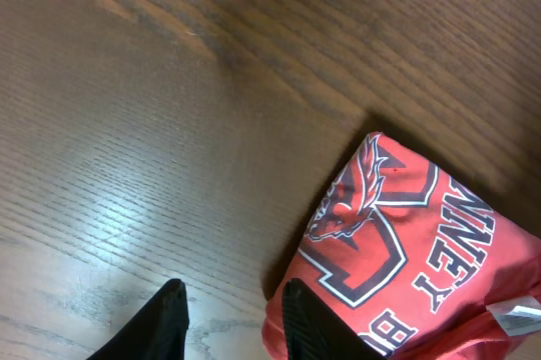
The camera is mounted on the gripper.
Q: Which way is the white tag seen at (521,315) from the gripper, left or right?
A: Right
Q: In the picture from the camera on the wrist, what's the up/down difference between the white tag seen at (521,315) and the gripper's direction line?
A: 129mm down
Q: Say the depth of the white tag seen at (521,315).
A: 246mm
